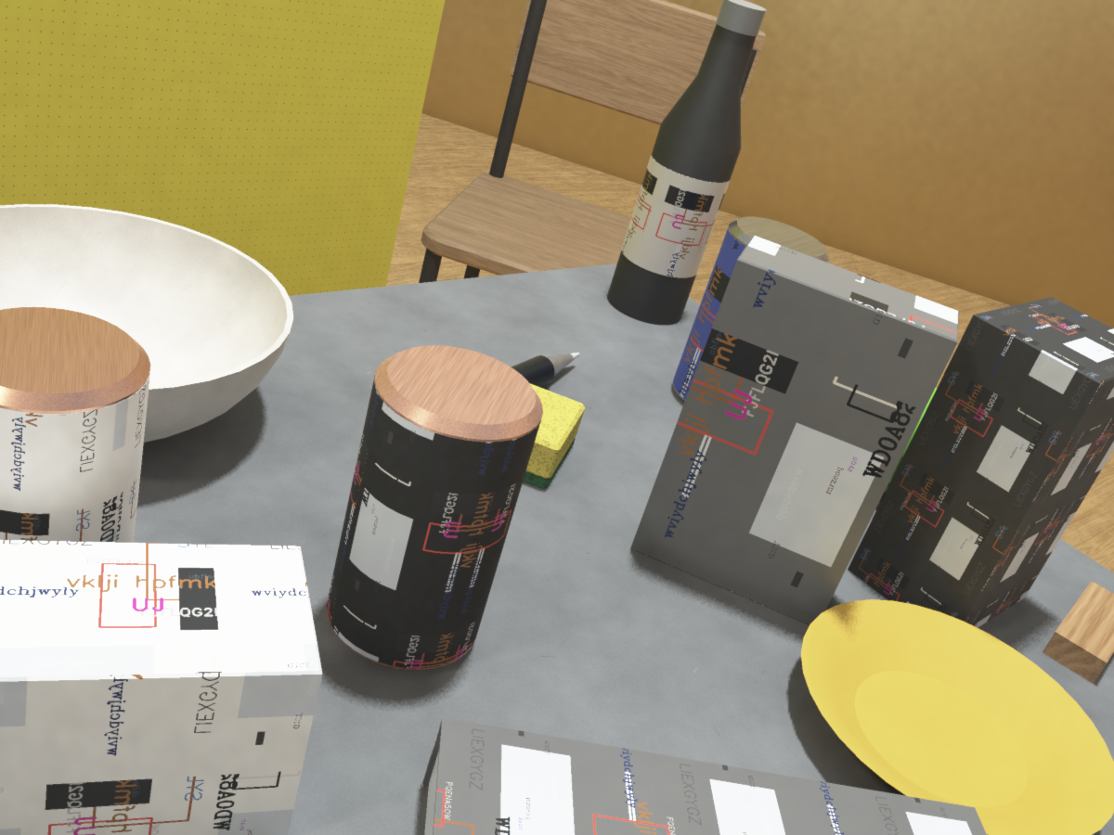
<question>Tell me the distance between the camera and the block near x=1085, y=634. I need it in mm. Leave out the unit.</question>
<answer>598</answer>
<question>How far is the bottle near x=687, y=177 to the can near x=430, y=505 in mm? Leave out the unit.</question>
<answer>443</answer>
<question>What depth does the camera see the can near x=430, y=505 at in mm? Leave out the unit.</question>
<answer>416</answer>
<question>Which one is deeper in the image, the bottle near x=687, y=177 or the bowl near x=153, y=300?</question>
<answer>bottle</answer>
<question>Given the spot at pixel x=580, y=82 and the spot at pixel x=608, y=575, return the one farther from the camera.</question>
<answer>spot at pixel x=580, y=82</answer>
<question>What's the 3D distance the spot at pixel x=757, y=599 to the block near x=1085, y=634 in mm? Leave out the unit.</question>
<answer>185</answer>
